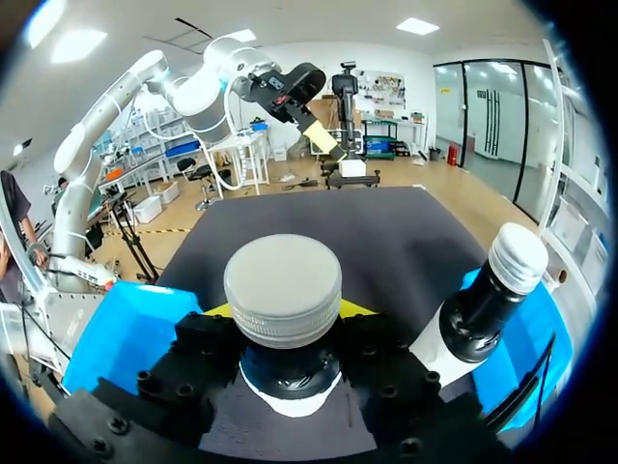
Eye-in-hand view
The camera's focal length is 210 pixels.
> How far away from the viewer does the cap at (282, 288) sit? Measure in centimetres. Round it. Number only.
7
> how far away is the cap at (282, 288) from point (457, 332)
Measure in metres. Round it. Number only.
0.11
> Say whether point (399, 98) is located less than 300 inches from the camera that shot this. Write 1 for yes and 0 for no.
1
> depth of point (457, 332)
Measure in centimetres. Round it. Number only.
8
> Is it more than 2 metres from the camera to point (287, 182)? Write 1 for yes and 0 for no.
1
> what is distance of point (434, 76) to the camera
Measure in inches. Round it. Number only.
115
